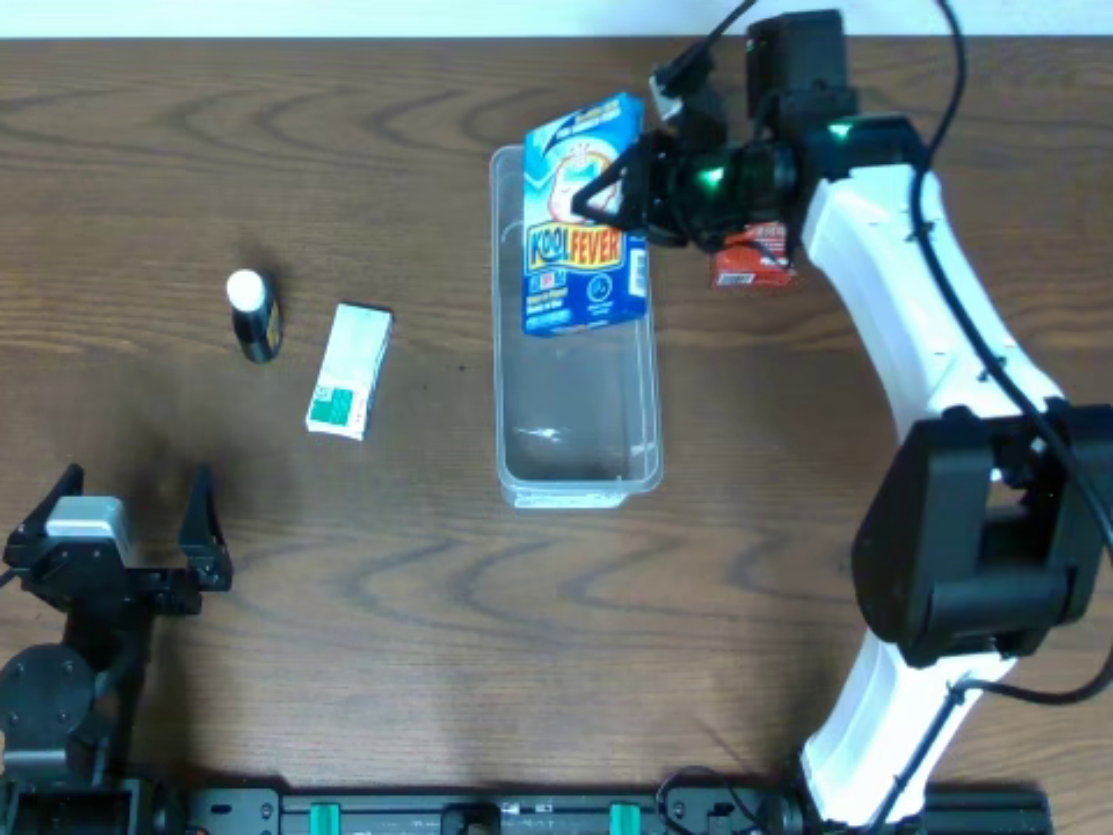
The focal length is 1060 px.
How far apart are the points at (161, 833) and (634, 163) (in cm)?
57.2
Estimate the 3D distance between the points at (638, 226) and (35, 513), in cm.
46.5
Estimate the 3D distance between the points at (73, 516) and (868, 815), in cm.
56.4
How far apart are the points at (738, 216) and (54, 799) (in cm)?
58.4
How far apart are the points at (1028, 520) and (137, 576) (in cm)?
51.6
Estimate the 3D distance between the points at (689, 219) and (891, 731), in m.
0.362
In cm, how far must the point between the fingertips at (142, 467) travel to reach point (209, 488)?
5.3
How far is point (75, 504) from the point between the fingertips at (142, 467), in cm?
5.5
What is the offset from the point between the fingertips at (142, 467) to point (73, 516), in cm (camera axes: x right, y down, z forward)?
-4.9, 3.5, -0.2
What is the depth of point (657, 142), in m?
0.741
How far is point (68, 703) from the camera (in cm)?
59.1
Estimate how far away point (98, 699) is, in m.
0.606
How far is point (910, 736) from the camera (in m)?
0.589
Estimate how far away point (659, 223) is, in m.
0.746
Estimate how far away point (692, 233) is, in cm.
77.4
